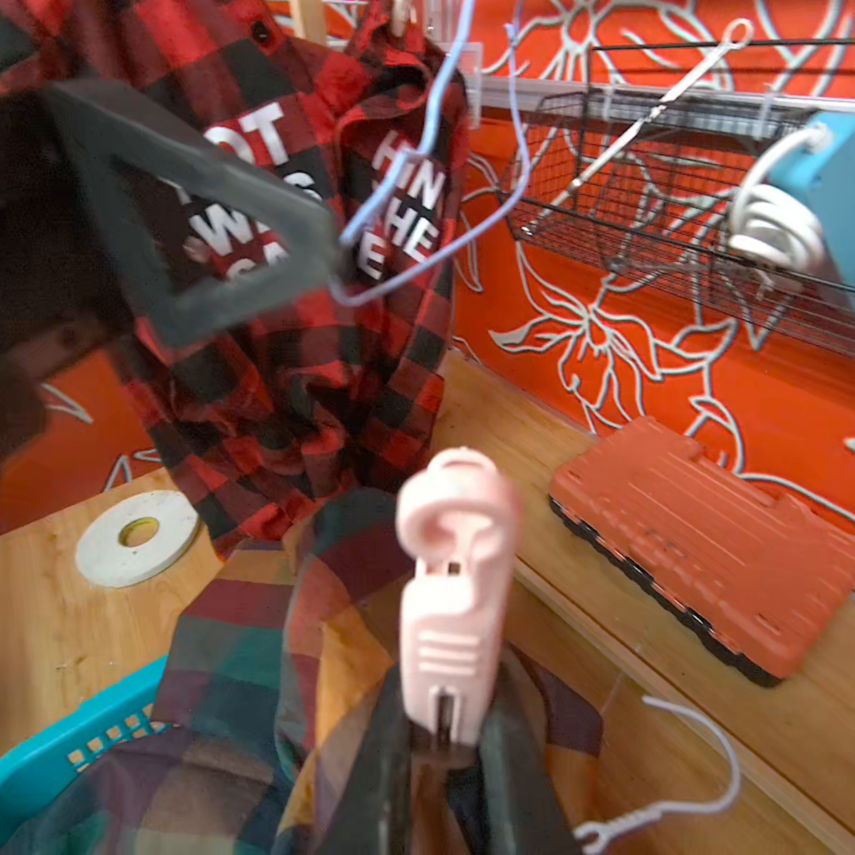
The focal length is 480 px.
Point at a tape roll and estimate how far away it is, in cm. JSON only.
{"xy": [113, 565], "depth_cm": 51.3}
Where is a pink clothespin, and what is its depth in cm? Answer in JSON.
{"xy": [445, 707], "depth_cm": 7.8}
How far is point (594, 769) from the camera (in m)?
0.265
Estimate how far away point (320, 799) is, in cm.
19.0
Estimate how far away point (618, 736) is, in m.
0.393
